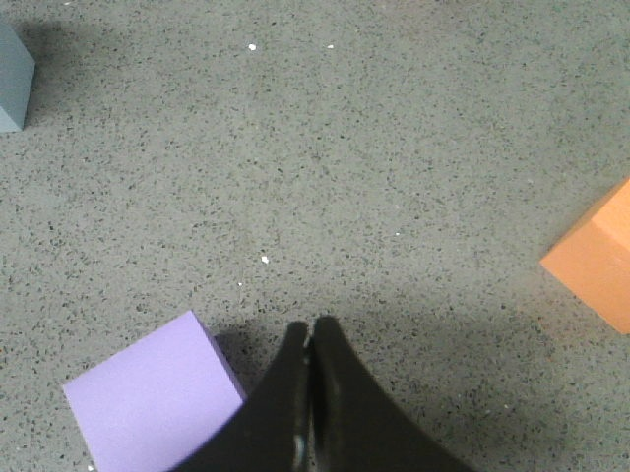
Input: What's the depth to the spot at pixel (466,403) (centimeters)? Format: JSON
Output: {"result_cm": 26.2}
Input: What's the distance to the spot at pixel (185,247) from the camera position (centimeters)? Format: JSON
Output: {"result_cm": 29.6}
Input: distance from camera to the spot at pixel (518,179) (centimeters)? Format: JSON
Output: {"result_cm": 32.0}
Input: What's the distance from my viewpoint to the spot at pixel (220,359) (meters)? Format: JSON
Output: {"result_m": 0.216}
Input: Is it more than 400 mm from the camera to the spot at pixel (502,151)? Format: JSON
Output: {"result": false}
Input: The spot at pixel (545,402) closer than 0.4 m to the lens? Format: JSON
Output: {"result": true}
